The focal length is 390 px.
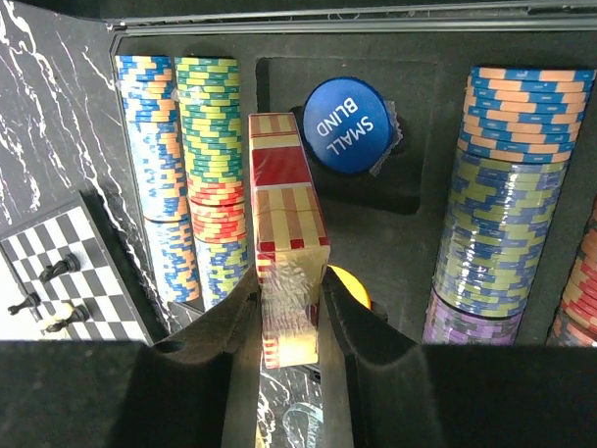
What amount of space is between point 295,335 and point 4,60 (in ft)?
1.590

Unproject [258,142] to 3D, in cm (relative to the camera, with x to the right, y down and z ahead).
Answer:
(-1.7, -3.4, 16.3)

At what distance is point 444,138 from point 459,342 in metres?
0.090

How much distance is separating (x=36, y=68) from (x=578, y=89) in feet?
1.530

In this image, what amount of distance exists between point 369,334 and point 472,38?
12.0cm

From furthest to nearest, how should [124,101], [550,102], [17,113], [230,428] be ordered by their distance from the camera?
[17,113], [124,101], [550,102], [230,428]

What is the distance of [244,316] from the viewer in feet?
0.309

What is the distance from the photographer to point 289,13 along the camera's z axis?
0.169 meters

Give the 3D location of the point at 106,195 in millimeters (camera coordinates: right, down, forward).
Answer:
(-208, -31, 413)

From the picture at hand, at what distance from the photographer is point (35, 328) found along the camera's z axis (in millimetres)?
742

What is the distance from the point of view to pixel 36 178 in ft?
1.596

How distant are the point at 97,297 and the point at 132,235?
0.117m

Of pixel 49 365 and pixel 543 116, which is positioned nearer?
pixel 49 365

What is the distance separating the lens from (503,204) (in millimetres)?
141

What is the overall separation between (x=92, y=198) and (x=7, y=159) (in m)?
0.206

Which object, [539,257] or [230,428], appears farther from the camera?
[539,257]

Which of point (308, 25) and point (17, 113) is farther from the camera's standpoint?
point (17, 113)

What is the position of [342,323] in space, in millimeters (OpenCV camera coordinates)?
(10, 23, 91)

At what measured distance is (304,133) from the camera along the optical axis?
8.37 inches

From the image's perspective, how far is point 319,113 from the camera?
201 millimetres

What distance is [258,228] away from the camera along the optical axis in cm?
12.3

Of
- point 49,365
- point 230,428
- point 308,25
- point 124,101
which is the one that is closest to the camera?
point 49,365

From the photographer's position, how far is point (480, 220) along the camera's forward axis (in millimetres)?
147
